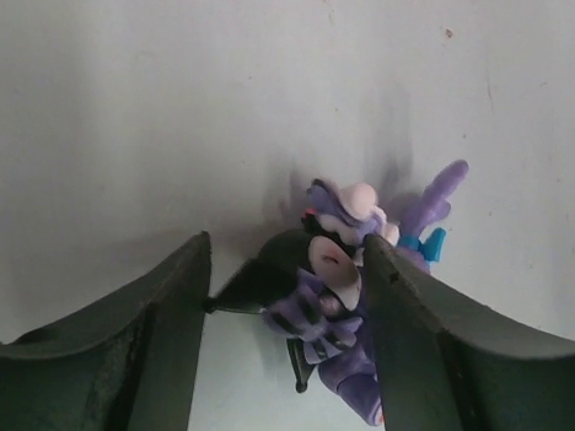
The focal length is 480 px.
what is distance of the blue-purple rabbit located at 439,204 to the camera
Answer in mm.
173 mm

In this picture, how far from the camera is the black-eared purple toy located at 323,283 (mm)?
136 mm

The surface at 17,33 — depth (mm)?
125 mm

